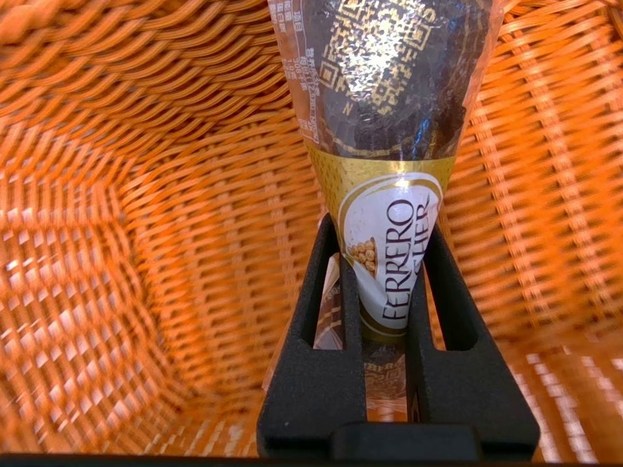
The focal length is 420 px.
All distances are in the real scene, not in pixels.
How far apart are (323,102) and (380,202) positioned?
0.021 metres

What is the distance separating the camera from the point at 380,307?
0.093 metres

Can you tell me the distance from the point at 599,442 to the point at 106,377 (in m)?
0.194

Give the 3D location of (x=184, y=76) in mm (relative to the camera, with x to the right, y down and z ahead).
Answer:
(-49, -60, 165)

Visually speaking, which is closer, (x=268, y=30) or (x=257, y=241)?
(x=268, y=30)

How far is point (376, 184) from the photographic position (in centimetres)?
7.7

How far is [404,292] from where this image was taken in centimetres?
9.1

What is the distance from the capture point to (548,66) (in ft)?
0.509

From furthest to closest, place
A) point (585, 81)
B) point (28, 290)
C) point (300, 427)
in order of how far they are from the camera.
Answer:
point (28, 290)
point (585, 81)
point (300, 427)

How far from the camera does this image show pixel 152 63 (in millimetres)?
159

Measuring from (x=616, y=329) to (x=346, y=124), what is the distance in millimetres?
141

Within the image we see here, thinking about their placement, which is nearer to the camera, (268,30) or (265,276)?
(268,30)

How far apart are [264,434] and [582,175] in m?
0.152

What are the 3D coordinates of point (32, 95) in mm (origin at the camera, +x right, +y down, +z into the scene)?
(-101, -50, 158)

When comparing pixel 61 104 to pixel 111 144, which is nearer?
pixel 61 104

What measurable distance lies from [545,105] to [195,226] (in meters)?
0.163

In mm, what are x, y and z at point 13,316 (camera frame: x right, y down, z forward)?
(-120, 34, 176)

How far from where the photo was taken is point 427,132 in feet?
0.235

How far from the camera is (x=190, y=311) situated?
215mm

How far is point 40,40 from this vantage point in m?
0.138

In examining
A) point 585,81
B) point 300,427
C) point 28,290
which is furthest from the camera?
point 28,290

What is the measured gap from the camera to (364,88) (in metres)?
0.068

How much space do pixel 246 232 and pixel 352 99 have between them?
140 millimetres
